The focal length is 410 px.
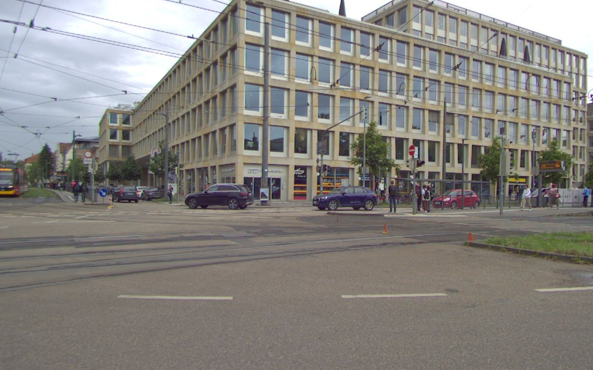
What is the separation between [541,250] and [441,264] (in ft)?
9.30

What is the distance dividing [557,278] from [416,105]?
46143mm

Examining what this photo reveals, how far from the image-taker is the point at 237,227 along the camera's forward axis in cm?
1370

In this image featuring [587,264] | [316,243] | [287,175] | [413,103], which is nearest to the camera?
[587,264]

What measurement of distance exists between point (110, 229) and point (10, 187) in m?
38.8

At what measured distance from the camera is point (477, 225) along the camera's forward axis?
15.5 meters

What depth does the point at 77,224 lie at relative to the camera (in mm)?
13232

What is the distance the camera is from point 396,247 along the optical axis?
31.1ft

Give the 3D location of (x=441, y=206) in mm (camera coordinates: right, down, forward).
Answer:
(9586, 1355, 27046)

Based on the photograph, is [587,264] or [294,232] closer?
[587,264]

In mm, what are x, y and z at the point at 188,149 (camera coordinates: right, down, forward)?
(-14123, -4519, 52611)

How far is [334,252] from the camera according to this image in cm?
872

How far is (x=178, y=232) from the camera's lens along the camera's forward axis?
12.1m

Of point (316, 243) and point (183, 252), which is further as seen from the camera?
point (316, 243)

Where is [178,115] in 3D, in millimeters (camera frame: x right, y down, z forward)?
(-16724, -9515, 57105)

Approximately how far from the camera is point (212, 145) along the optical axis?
45408 millimetres

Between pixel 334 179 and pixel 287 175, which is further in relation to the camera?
pixel 334 179

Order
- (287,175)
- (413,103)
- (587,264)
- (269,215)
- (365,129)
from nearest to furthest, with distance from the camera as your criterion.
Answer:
(587,264) → (269,215) → (365,129) → (287,175) → (413,103)

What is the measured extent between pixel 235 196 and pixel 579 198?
27.8m

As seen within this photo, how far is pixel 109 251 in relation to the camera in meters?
8.46

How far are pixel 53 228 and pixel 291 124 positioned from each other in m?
30.6

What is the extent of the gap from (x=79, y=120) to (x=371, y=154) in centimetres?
2425

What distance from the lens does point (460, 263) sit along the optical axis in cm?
785
